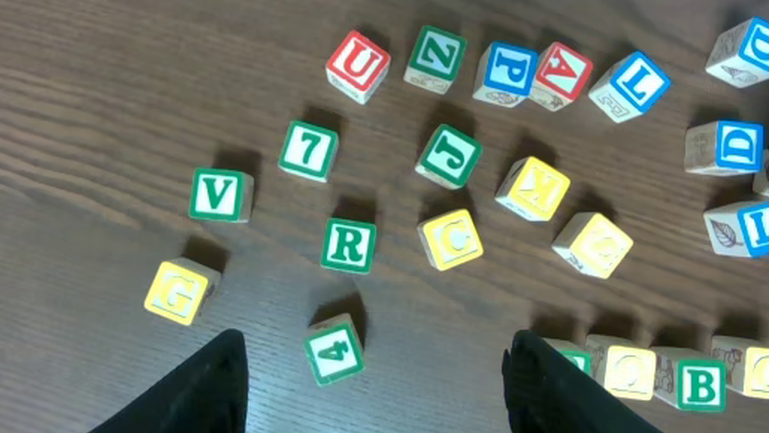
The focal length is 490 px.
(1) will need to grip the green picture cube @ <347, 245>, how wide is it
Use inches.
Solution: 1.2 in
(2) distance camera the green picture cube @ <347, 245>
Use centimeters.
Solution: 29.0 cm
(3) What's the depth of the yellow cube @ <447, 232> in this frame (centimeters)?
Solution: 29.1 cm
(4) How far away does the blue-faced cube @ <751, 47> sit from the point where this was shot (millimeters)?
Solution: 308 mm
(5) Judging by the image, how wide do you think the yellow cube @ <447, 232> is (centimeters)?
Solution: 3.2 cm
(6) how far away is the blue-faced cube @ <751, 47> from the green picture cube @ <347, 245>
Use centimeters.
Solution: 28.8 cm
